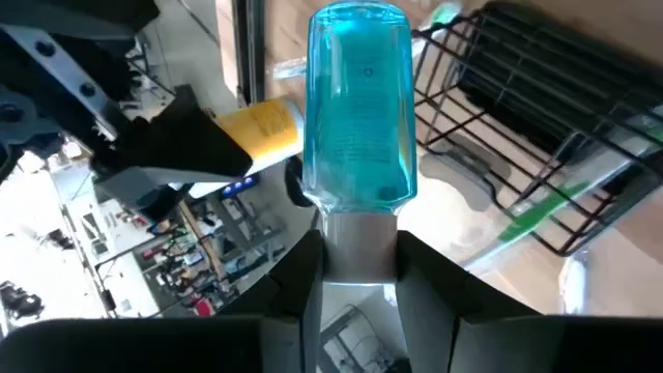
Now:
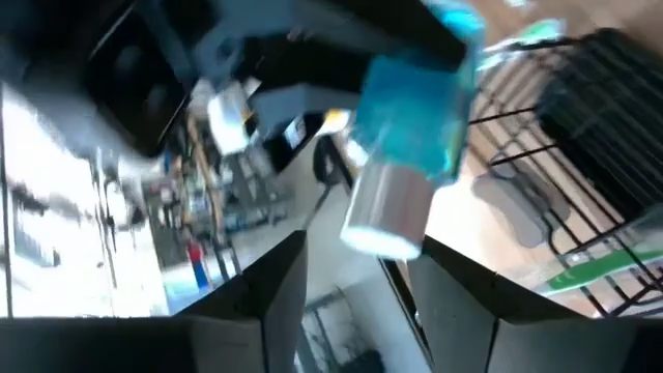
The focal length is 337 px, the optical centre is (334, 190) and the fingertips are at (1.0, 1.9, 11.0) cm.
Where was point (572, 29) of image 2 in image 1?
[466, 7]
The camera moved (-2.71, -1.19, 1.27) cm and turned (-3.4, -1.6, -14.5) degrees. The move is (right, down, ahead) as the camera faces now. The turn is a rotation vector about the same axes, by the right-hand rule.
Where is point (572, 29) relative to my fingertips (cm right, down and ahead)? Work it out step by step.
Same point in image 1: (466, 7)
Lens distortion: small
With the camera's turn undone = (466, 7) rotated by (3.4, 1.6, 14.5) degrees = (528, 20)
Disparity in x = 528 - 572 = -44 px
Pixels from centre = 528 - 334 = 194 px
Depth = (focal length × move right - pixels from centre × move ahead) / disparity = (337 × (-2.71) - 194 × 1.27) / (-44) = (-913.27 - 246.38) / (-44) = -1159.65 / (-44) = 26.4 cm
Right of the camera ≈ 19.0 cm
Down from the camera ≈ -12.8 cm
From the fingertips = (right, down, depth) - fingertips = (19.0, -12.8, 26.4) - (1.0, 1.9, 11.0) = (18.0, -14.7, 15.4) cm
Between the fingers? no
